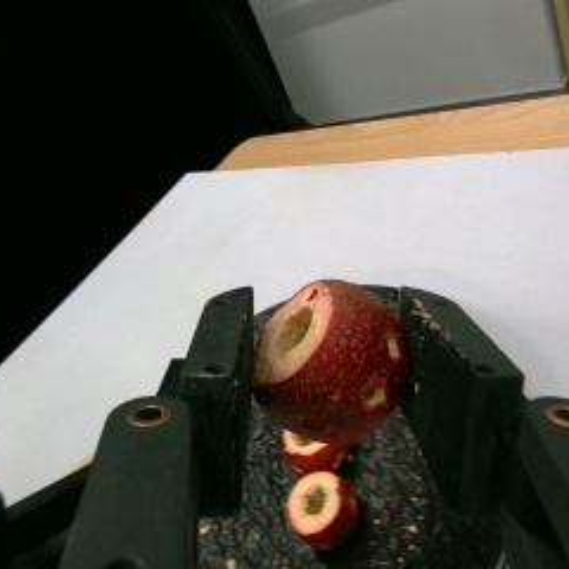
Input: How far should the jaws open to grab the red cored fruit located at [333, 349]? Measure in centimeters. Answer in a sentence.
Output: The true width of the red cored fruit located at [333, 349] is 2.8 cm.
